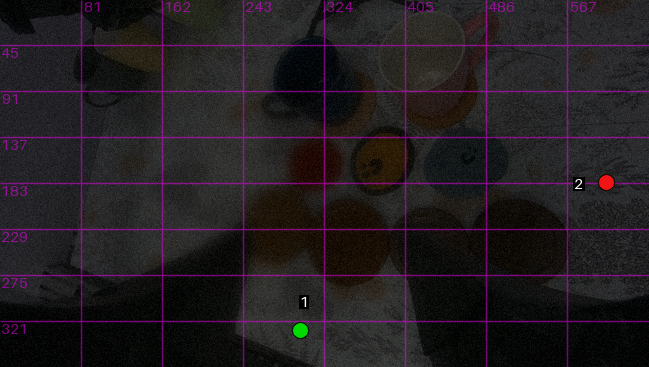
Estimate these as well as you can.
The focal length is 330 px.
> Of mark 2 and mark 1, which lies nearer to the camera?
mark 2
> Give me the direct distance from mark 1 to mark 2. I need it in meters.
0.384m
